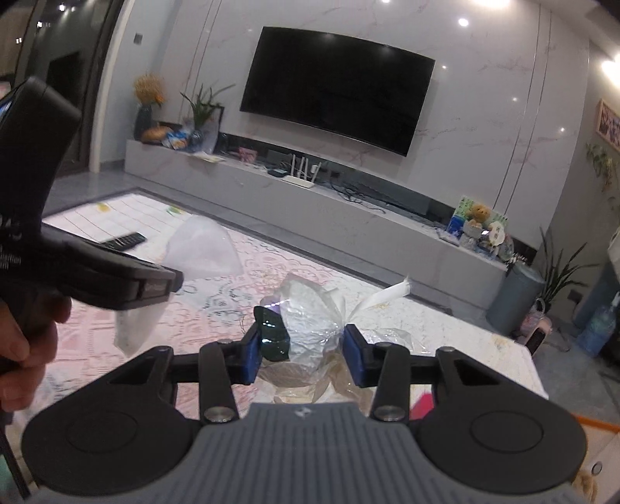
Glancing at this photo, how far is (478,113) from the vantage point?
55.48 inches

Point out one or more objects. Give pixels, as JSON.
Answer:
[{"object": "cellophane-wrapped flower", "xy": [310, 314]}]

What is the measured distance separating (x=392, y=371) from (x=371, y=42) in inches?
76.36

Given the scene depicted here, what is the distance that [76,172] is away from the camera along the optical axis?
1927 mm

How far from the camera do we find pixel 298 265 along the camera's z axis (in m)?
0.602

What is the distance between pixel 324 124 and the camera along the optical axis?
167.8cm

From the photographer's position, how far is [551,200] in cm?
140.4

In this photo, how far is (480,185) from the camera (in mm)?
1570

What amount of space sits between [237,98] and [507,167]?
1928 mm

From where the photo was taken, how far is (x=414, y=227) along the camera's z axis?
1608 millimetres

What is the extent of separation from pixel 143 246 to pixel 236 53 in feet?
6.441

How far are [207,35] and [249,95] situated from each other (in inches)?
31.12

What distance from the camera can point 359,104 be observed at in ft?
5.131

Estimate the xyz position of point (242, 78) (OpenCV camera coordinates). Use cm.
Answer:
(-45.5, -133.9, 178.3)

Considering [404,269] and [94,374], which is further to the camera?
[404,269]

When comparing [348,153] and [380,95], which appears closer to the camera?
[380,95]

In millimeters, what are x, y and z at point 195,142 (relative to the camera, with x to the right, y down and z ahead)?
(-811, -890, 1918)

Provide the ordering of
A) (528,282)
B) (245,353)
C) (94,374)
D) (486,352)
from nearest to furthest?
(245,353) → (94,374) → (486,352) → (528,282)
